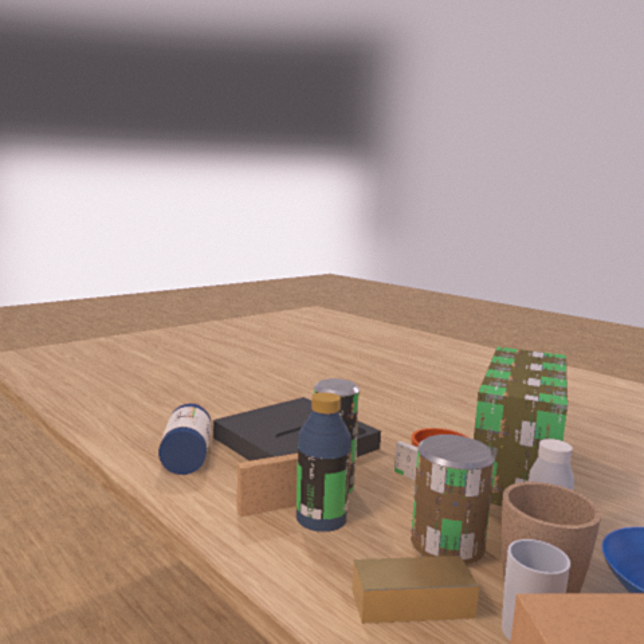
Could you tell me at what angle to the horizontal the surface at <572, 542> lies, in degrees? approx. 87°
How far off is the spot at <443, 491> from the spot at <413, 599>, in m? approx. 0.105 metres
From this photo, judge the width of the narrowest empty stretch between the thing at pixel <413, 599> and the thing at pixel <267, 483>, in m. approx. 0.154 metres
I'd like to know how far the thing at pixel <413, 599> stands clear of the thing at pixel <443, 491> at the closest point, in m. approx. 0.026 metres
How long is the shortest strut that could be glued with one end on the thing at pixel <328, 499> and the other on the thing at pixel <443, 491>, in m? approx. 0.071 metres
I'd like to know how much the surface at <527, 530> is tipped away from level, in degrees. approx. 87°
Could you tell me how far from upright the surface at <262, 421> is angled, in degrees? approx. 90°
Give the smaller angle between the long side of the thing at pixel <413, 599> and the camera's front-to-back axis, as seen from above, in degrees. approx. 81°
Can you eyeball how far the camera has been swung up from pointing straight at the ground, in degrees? approx. 77°
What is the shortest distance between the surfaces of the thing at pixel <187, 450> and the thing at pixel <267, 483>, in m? approx. 0.098 metres
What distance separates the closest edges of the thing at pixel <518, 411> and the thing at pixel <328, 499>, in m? approx. 0.155 metres
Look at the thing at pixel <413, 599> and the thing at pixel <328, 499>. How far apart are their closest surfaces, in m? approx. 0.096 metres
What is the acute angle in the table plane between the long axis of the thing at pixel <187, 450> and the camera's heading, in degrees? approx. 7°
